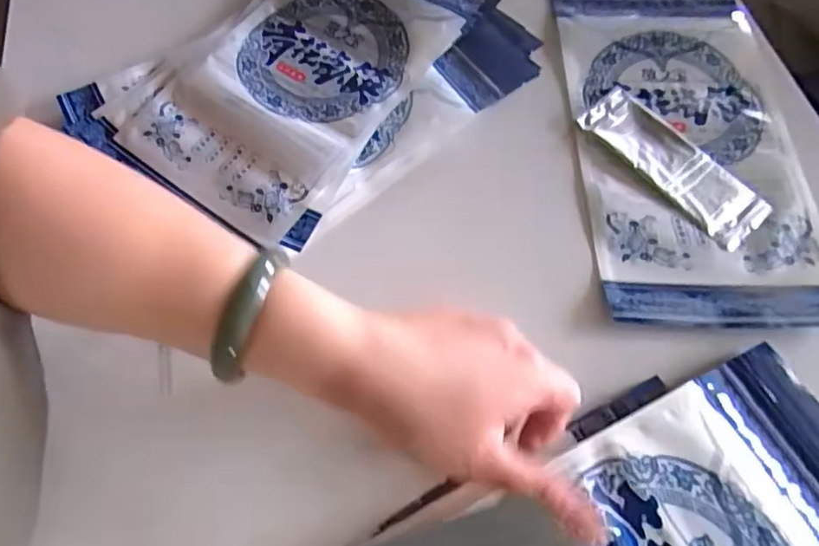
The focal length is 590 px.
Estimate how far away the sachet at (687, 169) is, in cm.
41.6
